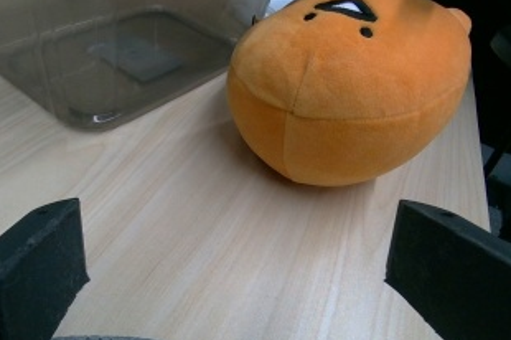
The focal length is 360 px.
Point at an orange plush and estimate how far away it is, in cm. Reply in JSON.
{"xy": [351, 66], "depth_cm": 15.2}
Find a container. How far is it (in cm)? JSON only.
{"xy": [103, 55], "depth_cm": 19.0}
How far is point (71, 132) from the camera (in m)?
0.224
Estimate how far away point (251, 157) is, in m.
0.235
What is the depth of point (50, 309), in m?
0.079
